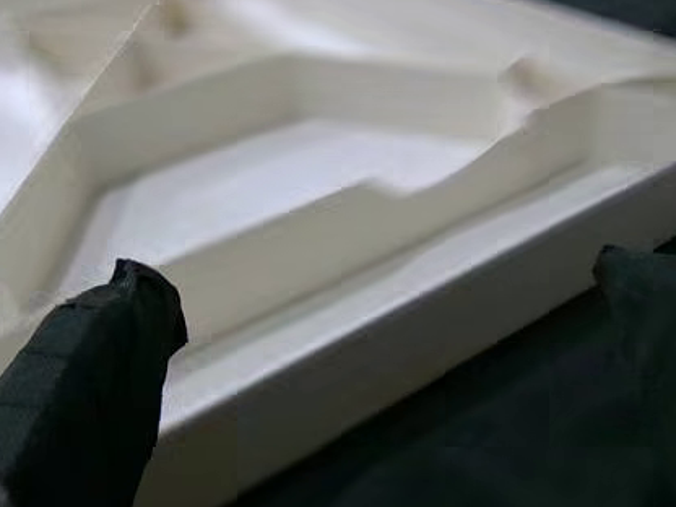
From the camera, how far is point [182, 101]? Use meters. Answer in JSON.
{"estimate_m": 0.273}

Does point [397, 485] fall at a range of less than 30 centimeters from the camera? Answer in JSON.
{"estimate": true}

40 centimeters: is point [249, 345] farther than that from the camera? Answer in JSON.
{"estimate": false}

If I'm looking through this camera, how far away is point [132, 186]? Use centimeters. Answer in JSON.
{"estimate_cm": 26.7}

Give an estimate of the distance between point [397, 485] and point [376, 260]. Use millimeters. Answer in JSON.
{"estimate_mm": 64}

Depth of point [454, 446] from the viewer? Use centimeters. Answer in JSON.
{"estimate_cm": 16.4}

